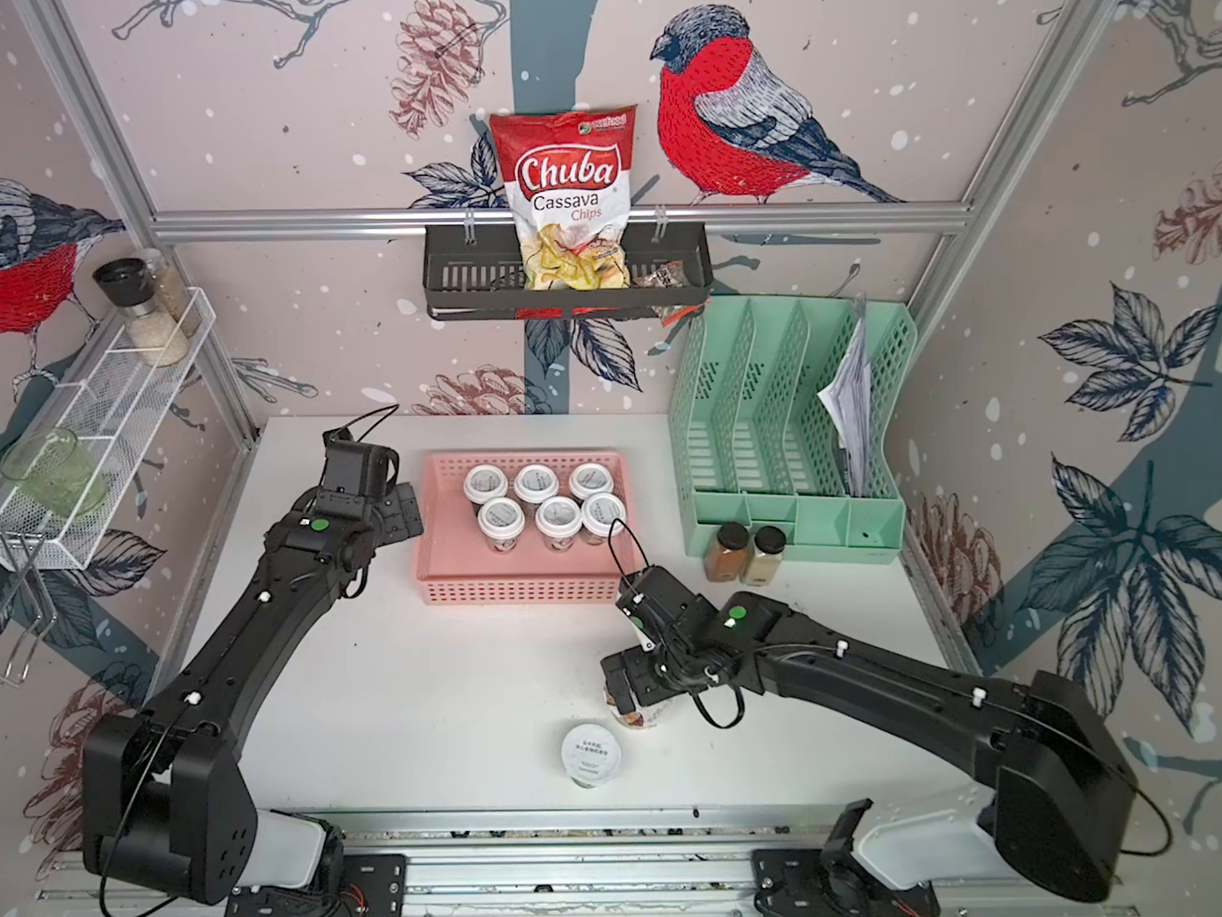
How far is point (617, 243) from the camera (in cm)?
88.6
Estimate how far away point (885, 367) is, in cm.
105.9
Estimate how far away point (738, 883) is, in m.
0.765
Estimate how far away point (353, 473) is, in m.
0.642
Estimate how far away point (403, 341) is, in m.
1.143
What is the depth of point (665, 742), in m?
0.854
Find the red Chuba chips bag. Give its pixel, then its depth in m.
(574, 230), 0.859 m
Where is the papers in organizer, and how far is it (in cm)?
(847, 394), 90.8 cm
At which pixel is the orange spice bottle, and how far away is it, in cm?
(728, 560), 95.9 cm
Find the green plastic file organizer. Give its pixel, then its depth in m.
(755, 443), 1.198 m
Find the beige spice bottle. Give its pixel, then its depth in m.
(761, 564), 0.964 m
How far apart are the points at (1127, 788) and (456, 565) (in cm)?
78.9
